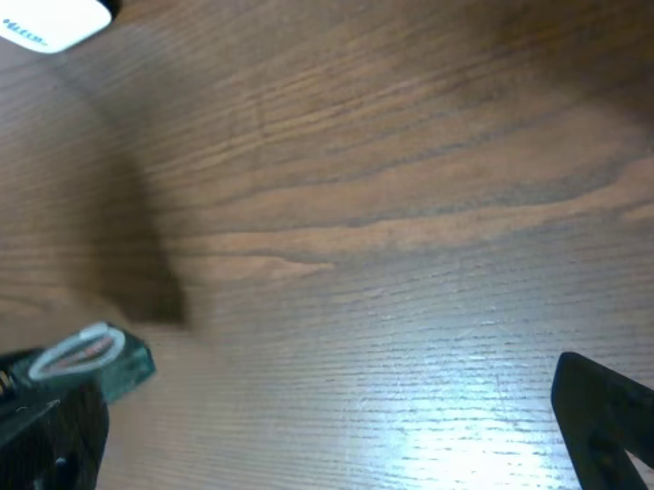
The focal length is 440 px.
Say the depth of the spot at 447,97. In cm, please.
Approximately 21.7 cm.

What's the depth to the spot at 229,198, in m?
Approximately 0.280 m.

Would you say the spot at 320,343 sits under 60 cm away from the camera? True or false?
True.

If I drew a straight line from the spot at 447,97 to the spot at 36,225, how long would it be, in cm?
Approximately 35.4 cm.

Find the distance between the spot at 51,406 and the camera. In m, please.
Approximately 0.076 m.

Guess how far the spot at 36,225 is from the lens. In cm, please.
Approximately 37.5 cm.

